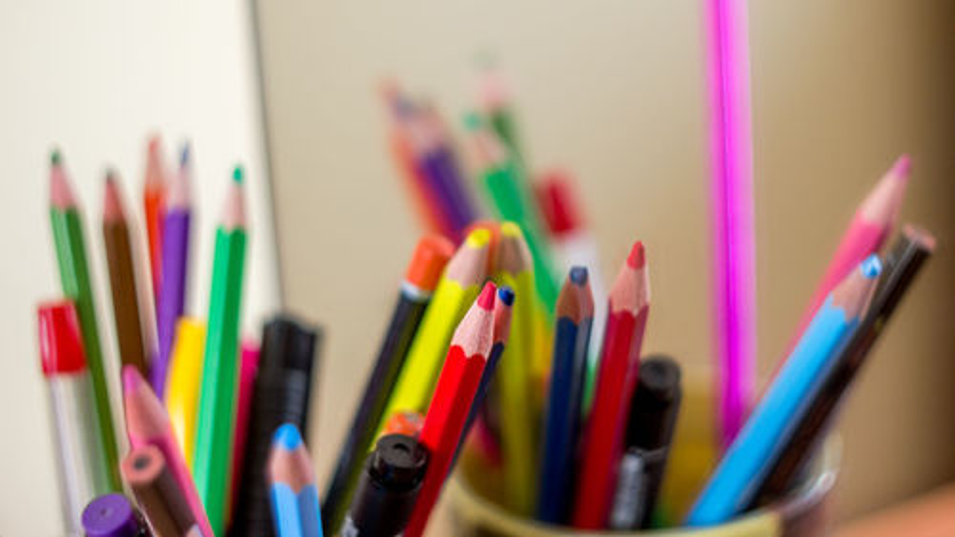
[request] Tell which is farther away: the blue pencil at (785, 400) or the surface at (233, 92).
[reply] the surface at (233, 92)
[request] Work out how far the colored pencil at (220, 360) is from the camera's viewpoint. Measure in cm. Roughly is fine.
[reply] 31 cm
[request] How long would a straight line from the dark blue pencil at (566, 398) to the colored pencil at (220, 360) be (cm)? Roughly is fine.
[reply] 7 cm
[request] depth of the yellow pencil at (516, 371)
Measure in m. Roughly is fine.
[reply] 0.33 m
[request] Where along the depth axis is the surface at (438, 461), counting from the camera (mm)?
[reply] 282 mm
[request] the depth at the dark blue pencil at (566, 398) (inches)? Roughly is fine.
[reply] 13 in
